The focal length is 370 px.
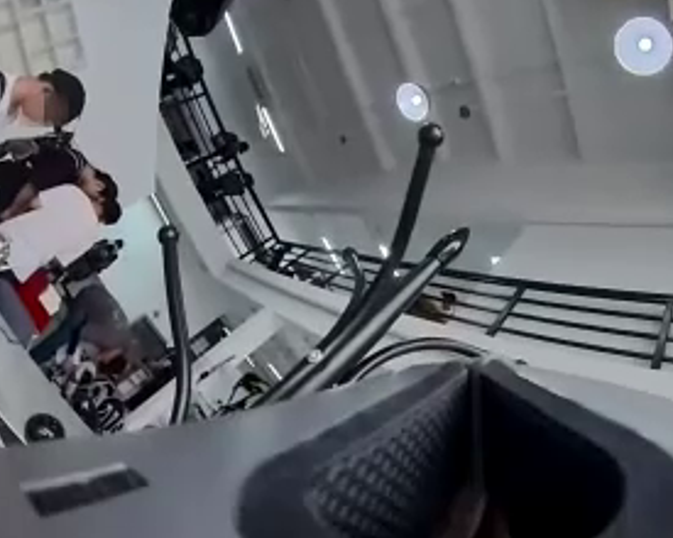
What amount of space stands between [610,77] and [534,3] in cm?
134.5

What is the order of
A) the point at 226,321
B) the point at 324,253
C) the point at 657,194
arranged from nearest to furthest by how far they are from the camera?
the point at 657,194 < the point at 324,253 < the point at 226,321

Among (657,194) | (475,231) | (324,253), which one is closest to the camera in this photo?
(657,194)

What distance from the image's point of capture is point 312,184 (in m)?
9.789

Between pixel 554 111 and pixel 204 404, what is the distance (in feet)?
17.838

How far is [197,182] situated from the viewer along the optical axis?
6.799 metres

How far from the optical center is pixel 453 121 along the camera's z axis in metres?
5.367

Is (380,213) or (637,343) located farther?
(380,213)

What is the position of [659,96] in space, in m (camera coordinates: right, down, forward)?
(3.369, -1.763, 2.632)

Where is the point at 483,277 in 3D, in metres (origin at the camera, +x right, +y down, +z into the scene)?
(1.379, 0.120, 3.407)

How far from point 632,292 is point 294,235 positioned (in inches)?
324.85

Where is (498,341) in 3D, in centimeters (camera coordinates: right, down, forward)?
(109.4, 54.9, 247.7)

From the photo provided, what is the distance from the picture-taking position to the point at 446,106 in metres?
5.283

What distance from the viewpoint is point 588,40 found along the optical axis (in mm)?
2947

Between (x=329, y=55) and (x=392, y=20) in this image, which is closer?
(x=392, y=20)

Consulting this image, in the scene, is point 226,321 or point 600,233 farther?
point 226,321

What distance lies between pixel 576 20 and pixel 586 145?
5.324ft

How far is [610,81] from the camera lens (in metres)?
3.015

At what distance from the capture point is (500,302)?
3.110 m

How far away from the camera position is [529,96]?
406.4cm

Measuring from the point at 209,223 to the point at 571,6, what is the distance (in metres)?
6.390

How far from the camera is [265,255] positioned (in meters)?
7.422

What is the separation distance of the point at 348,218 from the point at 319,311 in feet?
11.423
